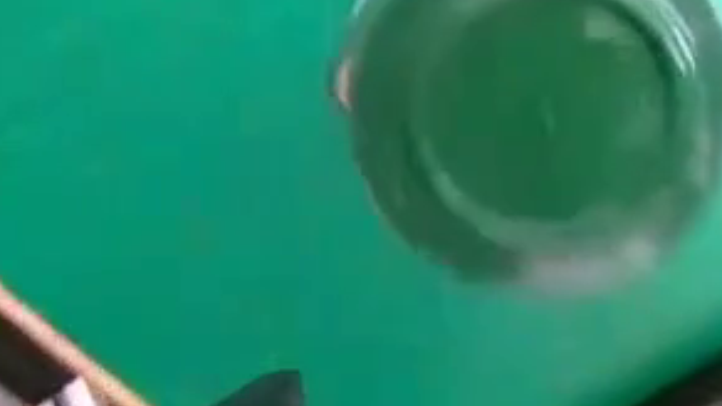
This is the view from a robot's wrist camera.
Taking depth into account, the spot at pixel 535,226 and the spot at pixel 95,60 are 15.6 cm apart.
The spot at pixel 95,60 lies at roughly 23.8 cm from the camera.
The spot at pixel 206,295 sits 26.6 cm from the camera.
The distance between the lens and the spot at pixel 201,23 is 22.7 cm.
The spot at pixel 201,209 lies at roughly 25.4 cm from the camera.
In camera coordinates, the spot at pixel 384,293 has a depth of 25.8 cm.
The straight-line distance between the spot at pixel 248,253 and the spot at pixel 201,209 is 1.9 cm.
